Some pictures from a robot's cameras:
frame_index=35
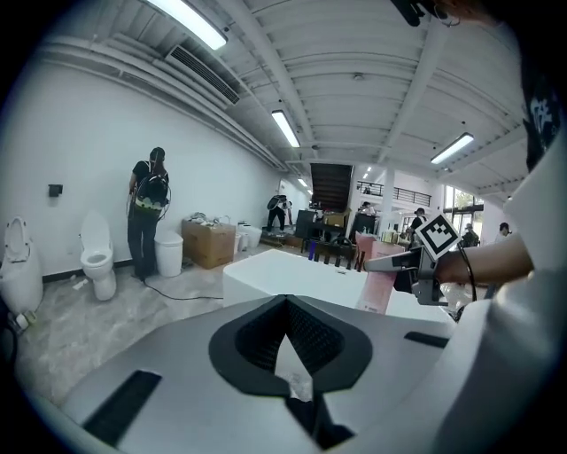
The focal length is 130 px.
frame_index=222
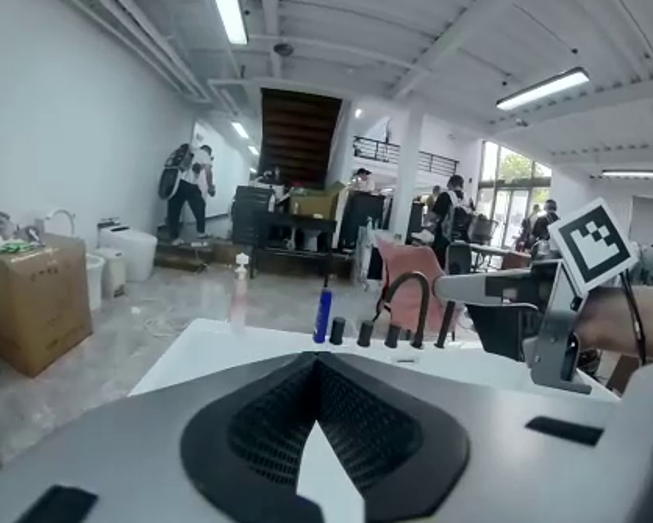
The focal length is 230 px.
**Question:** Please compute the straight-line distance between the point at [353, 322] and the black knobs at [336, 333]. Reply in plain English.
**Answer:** A straight line from the point at [353, 322] to the black knobs at [336, 333] would be 1.49 meters long.

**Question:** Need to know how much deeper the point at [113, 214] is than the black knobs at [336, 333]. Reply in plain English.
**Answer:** The point at [113, 214] is farther from the camera than the black knobs at [336, 333] by 1.29 meters.

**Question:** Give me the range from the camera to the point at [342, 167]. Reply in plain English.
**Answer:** The distance between the camera and the point at [342, 167] comes out to 3.40 meters.

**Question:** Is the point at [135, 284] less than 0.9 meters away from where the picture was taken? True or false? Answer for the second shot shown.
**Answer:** False.

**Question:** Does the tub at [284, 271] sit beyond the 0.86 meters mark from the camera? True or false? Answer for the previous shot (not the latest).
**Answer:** True.

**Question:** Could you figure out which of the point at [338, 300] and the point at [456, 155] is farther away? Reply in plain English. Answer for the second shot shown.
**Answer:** Checking the point at [338, 300] against the point at [456, 155], the farther from the camera turns out to be the point at [456, 155].

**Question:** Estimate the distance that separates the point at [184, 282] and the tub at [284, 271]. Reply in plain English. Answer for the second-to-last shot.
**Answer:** The actual distance between the point at [184, 282] and the tub at [284, 271] is close to 1.30 meters.

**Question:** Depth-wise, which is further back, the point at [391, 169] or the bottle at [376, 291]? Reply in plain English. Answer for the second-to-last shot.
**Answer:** Depth comparison of the point at [391, 169] and the bottle at [376, 291]: the farther is the point at [391, 169].

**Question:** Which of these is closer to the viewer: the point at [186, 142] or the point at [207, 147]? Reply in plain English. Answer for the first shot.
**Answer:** Out of the point at [186, 142] and the point at [207, 147], closest to the camera is the point at [186, 142].

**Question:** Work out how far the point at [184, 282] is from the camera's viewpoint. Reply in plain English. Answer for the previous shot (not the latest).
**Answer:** The range from the camera to the point at [184, 282] is 1.40 meters.

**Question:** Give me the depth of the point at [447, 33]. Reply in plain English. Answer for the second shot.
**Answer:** Relative to the camera, the point at [447, 33] sits at a depth of 1.50 meters.

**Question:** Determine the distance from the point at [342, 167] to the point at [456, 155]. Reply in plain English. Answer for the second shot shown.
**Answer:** The segment joining the point at [342, 167] and the point at [456, 155] has a length of 5.30 meters.

